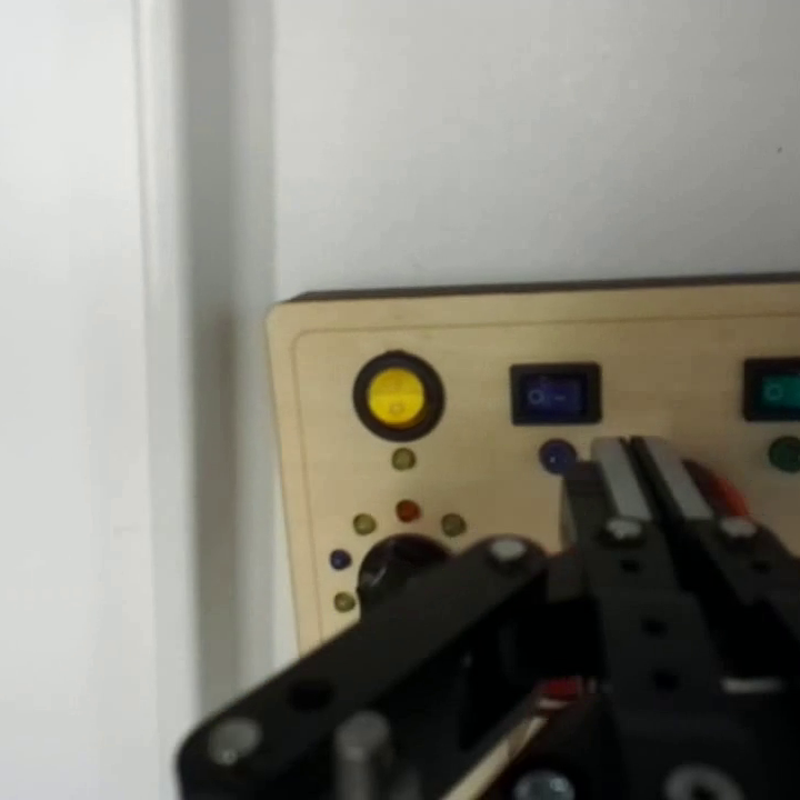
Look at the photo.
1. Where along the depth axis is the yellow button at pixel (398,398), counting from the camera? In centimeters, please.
Close to 19.5 centimeters.
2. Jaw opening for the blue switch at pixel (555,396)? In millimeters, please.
I'd say 14 millimeters.
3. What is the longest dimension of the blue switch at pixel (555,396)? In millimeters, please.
That's around 21 millimeters.
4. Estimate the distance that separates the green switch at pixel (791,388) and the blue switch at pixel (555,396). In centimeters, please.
approx 5.3 centimeters
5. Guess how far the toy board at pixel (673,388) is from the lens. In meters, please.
Looks like 0.187 meters.
